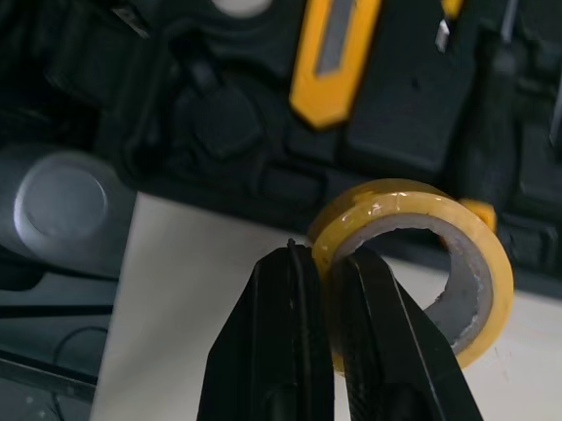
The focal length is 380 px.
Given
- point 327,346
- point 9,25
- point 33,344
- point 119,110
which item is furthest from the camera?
point 33,344

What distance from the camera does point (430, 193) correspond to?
8.4 cm

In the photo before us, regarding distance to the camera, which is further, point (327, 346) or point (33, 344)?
point (33, 344)

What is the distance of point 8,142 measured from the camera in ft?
0.947

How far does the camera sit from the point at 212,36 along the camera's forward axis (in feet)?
0.495

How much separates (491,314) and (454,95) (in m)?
0.097

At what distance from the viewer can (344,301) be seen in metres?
0.081

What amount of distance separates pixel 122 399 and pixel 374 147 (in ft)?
0.463

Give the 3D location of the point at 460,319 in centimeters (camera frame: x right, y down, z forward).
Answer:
(4.4, 2.7, 9.2)

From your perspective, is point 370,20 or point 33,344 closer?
point 370,20

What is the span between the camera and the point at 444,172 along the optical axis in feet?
0.493

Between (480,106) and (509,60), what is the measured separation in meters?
0.024

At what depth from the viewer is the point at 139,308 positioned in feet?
0.504

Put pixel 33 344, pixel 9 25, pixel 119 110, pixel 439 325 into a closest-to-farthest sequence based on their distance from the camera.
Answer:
1. pixel 439 325
2. pixel 119 110
3. pixel 9 25
4. pixel 33 344

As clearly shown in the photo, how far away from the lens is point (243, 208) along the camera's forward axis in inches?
5.64

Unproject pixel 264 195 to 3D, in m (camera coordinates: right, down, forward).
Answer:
(-0.006, -0.006, 0.144)

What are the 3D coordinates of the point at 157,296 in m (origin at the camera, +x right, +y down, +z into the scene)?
(-0.049, 0.034, 0.153)

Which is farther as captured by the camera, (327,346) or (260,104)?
(260,104)

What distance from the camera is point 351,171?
15.1cm

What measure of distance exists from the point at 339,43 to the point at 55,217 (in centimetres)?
24.4

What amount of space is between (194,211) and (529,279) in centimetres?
13.3

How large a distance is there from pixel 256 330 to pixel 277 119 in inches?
4.03

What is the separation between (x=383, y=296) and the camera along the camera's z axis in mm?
72
